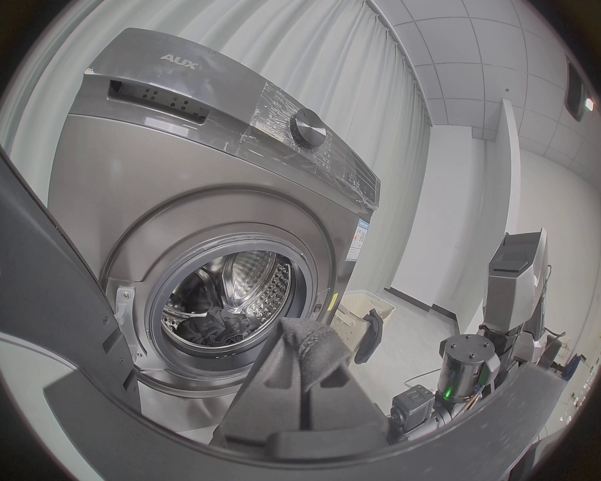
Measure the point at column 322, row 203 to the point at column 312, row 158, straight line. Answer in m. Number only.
0.081
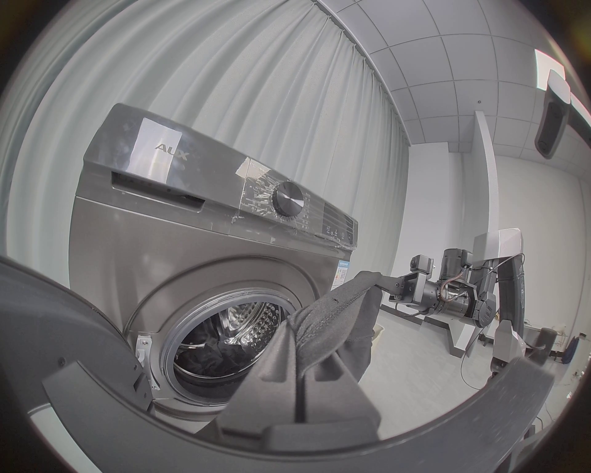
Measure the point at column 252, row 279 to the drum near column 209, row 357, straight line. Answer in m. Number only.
0.390
